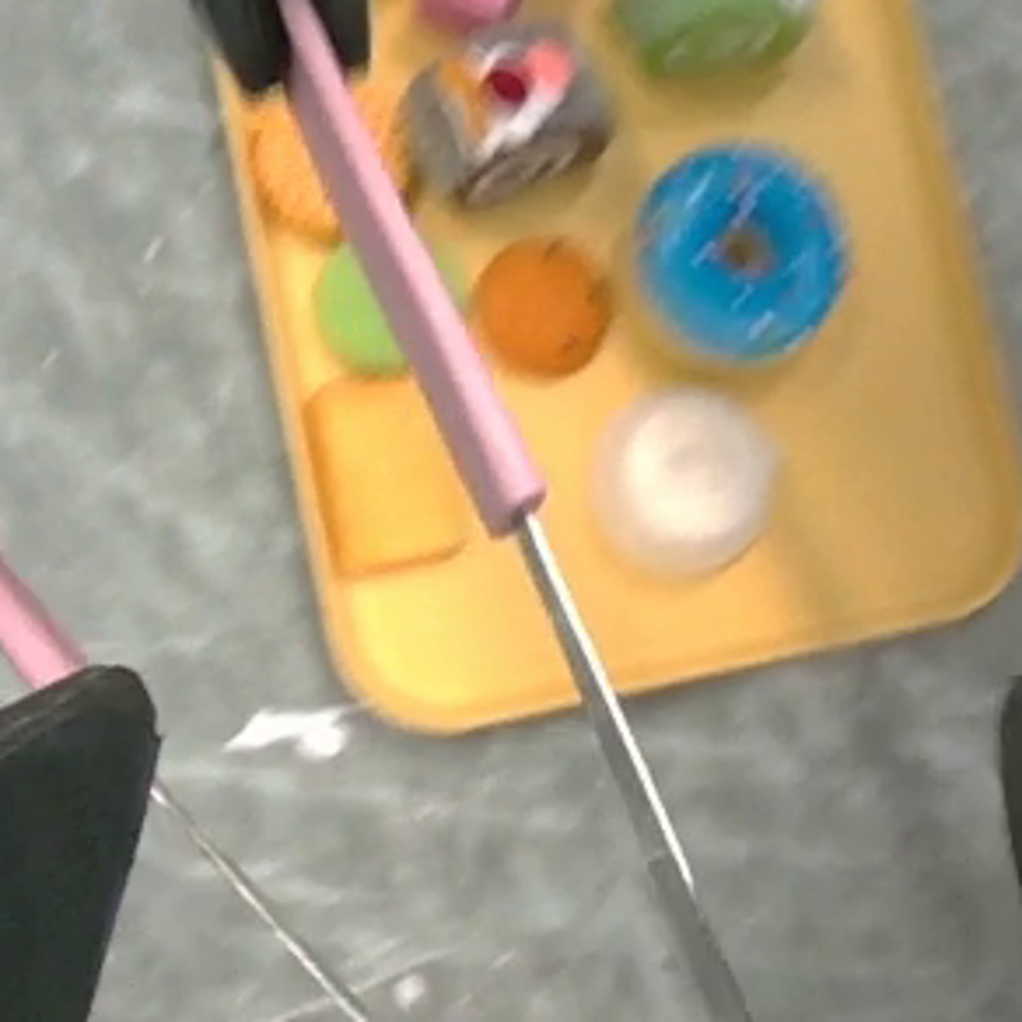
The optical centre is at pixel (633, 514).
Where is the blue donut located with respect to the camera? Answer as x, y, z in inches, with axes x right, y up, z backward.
(1.3, 3.0, -18.2)
